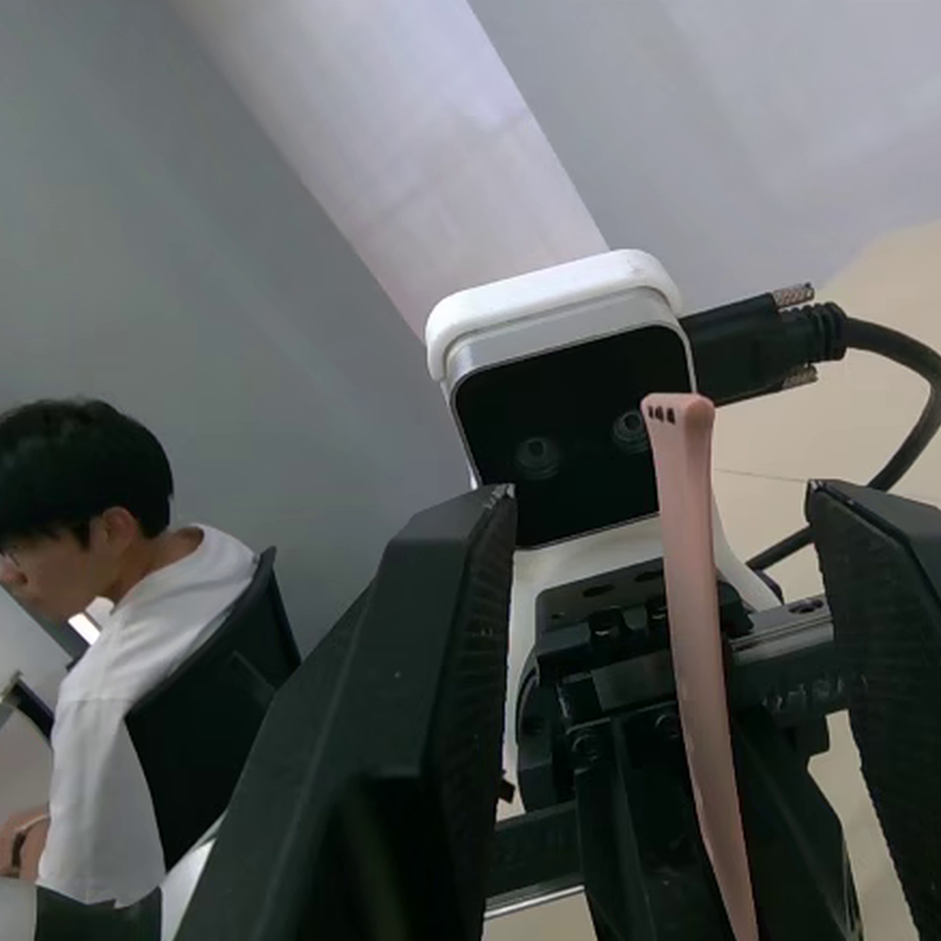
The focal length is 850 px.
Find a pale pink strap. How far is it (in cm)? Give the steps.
Position in the image: (677, 415)
Edges: (677, 396), (717, 884)
Size in pixels = √((717 − 677)² + (884 − 396)²) = 490 px
Physical size ≈ 5.8 cm
Distance from the camera = focal length × physical size ÷ size in pixels = 850 × 5.8 ÷ 490 = 10.1 cm
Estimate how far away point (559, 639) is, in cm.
14.9
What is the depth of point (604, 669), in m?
0.14
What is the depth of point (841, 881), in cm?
9.9
